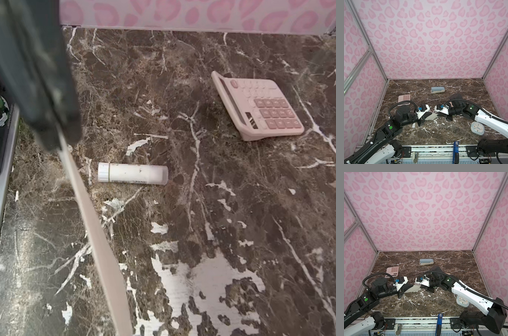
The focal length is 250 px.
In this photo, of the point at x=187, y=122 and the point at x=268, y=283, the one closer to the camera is the point at x=268, y=283.
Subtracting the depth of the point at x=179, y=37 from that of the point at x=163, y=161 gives -6.7 inches.
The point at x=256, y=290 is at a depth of 12.4 inches.
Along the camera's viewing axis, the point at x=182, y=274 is 12.0 inches out.
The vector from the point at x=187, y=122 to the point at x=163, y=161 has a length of 3.5 inches.
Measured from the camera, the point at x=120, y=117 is 16.2 inches away.
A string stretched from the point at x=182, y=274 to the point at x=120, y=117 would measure 9.7 inches.
